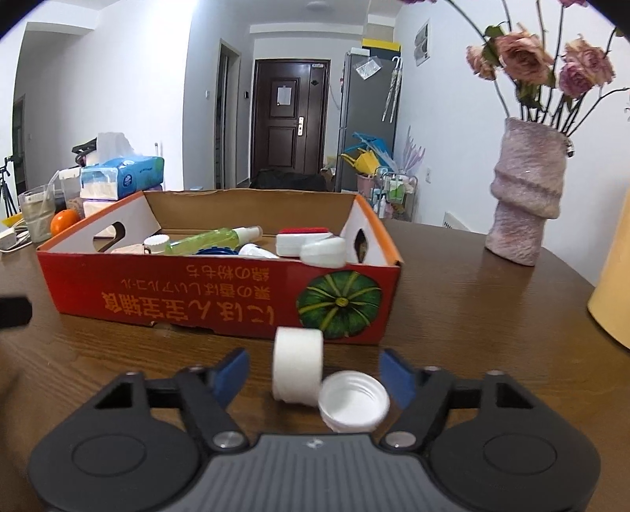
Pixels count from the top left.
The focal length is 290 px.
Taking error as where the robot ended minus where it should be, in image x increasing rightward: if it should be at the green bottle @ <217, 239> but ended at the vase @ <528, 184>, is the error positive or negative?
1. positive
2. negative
1
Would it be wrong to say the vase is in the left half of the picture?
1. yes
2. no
1
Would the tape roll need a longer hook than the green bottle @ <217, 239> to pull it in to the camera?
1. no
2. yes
1
